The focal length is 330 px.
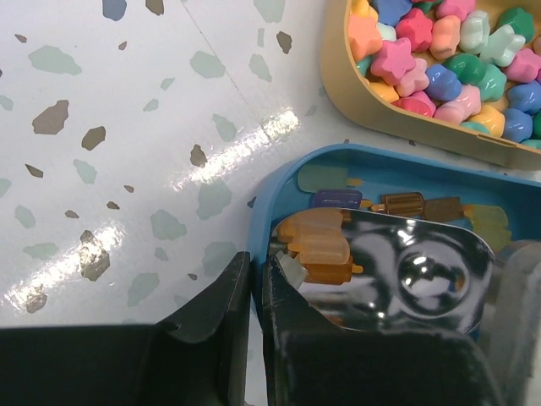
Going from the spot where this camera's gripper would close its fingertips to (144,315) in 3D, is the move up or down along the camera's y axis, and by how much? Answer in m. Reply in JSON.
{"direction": "down", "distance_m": 0.033}

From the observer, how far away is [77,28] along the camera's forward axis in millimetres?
162

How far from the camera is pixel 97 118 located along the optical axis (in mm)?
165

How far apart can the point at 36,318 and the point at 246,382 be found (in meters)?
0.113

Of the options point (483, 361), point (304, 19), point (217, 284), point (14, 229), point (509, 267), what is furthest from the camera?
point (304, 19)

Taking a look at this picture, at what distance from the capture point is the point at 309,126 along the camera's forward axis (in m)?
0.191

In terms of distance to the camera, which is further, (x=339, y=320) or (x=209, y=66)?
(x=209, y=66)

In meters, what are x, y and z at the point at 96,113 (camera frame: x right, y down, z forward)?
(-0.091, -0.046, 0.165)

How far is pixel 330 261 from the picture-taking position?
168 millimetres

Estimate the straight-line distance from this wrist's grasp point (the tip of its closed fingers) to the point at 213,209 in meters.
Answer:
0.046

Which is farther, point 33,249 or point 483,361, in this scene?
point 33,249

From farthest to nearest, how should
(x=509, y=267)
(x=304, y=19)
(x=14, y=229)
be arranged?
(x=304, y=19), (x=14, y=229), (x=509, y=267)

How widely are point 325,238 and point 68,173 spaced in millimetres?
133

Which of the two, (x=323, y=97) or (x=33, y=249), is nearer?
(x=33, y=249)

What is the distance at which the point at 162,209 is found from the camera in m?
0.173

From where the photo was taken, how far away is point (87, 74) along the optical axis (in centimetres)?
16.4

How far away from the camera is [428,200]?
193mm

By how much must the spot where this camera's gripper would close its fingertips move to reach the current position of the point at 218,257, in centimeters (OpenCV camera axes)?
(-2.3, 0.4, 3.2)

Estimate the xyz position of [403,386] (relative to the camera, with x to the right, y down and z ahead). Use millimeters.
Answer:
(12, 16, 30)

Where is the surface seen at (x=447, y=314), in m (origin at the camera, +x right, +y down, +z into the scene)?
(0.090, 0.057, 0.172)

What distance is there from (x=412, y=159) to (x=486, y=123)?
0.252 ft

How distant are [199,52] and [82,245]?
11.8 cm

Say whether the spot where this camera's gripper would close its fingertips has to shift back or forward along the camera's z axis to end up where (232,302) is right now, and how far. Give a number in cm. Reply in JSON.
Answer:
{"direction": "back", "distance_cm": 5.8}

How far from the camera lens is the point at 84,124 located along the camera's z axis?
6.45 inches

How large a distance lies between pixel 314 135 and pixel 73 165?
0.129 m

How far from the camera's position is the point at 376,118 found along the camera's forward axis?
0.171m

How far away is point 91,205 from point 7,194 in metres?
0.037
